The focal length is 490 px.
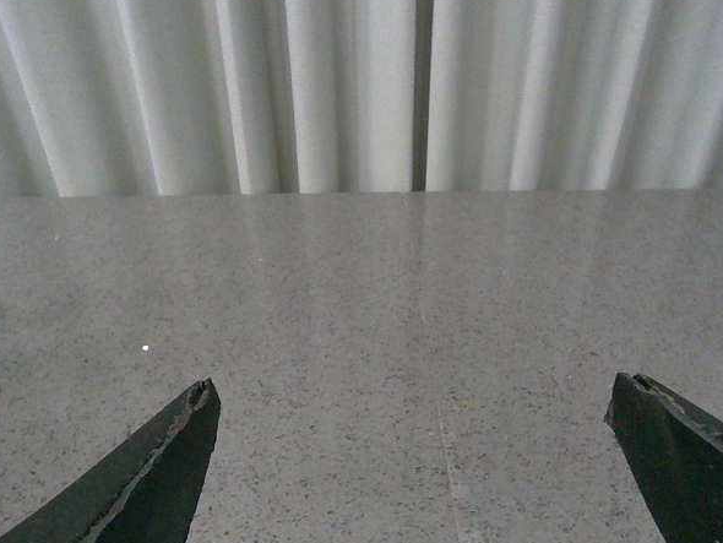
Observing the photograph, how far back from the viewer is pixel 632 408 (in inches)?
3.75

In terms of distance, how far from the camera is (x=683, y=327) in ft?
1.295

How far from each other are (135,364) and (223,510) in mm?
150

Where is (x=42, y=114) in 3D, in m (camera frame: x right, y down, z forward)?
(-0.413, -0.203, 0.629)

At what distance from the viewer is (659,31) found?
0.612 meters

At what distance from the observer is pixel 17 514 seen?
9.91 inches

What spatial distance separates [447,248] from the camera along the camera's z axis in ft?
1.718

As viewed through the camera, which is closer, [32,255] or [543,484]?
[543,484]

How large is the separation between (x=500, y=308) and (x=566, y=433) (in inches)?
5.51

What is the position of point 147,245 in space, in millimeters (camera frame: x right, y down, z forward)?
(-235, -28, 534)

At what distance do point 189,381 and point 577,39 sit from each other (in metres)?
0.605

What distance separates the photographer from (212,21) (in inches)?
24.10

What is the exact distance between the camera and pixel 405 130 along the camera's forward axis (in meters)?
0.658

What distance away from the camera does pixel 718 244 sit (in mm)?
531

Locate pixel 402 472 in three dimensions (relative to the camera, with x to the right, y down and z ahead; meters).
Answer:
(0.023, 0.114, 0.274)

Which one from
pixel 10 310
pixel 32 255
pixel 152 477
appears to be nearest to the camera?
pixel 152 477

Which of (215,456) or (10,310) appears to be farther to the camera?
(10,310)

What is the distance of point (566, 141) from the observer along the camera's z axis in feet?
2.233

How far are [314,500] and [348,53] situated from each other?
550 mm

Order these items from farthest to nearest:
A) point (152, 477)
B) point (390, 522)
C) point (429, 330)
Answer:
point (429, 330) > point (390, 522) > point (152, 477)

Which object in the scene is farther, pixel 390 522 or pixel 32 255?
pixel 32 255

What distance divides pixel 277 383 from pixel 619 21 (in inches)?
23.65

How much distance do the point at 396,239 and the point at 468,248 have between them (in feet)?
0.260
